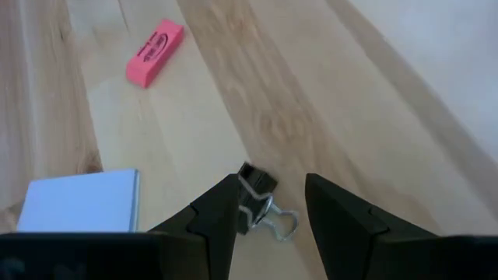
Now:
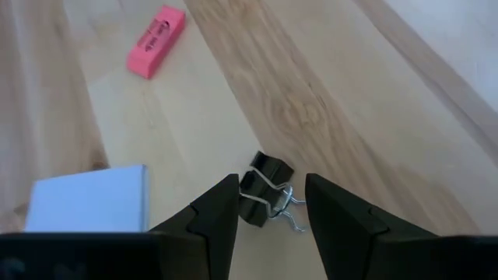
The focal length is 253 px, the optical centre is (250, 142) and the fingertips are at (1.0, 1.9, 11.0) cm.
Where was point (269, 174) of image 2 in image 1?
[254, 184]
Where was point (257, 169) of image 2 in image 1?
[243, 178]
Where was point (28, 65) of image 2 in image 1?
[31, 69]
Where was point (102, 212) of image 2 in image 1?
[93, 214]
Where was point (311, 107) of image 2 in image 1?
[298, 121]
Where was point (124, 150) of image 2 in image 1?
[118, 155]
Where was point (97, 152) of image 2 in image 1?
[92, 156]
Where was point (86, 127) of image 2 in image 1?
[83, 132]
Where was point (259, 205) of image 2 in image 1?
[242, 214]
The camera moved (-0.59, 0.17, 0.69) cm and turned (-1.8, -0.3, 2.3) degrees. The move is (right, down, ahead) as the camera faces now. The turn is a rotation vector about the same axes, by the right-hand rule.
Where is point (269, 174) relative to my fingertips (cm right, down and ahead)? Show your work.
Same point in image 1: (254, 184)
Lens distortion: small
With the camera's turn undone = (254, 184) rotated by (1.8, 0.3, -2.3) degrees = (257, 176)
Parallax in x = 257 - 269 = -12 px
Pixels from centre = 257 - 250 = 7 px
Depth = (focal length * move right - pixels from centre * move ahead) / parallax = (253 * (-0.59) - 7 * 0.69) / (-12) = (-149.27 - 4.83) / (-12) = -154.1 / (-12) = 12.8 cm
Right of the camera = (x - centre x) * depth / focal length = (269 - 250) * 12.8 / 253 = 1.0 cm
Down from the camera = (y - centre y) * depth / focal length = (174 - 142) * 12.8 / 253 = 1.6 cm
From the fingertips = (right, down, depth) - fingertips = (1.0, 1.6, 12.8) - (1.0, 1.9, 11.0) = (0.0, -0.3, 1.8) cm
If I closed now, would that point be between the fingertips? no
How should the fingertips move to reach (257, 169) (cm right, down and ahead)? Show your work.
Same point in image 1: (243, 178)
Lens distortion: small
With the camera's turn undone = (243, 178) rotated by (1.8, 0.3, -2.3) degrees = (246, 170)
Parallax in x = 246 - 257 = -11 px
Pixels from centre = 246 - 250 = -4 px
Depth = (focal length * move right - pixels from centre * move ahead) / parallax = (253 * (-0.59) - (-4) * 0.69) / (-11) = (-149.27 - (-2.76)) / (-11) = -146.51 / (-11) = 13.3 cm
Right of the camera = (x - centre x) * depth / focal length = (257 - 250) * 13.3 / 253 = 0.4 cm
Down from the camera = (y - centre y) * depth / focal length = (169 - 142) * 13.3 / 253 = 1.4 cm
From the fingertips = (right, down, depth) - fingertips = (0.4, 1.4, 13.3) - (1.0, 1.9, 11.0) = (-0.6, -0.5, 2.3) cm
If I closed now, would that point be between the fingertips? no
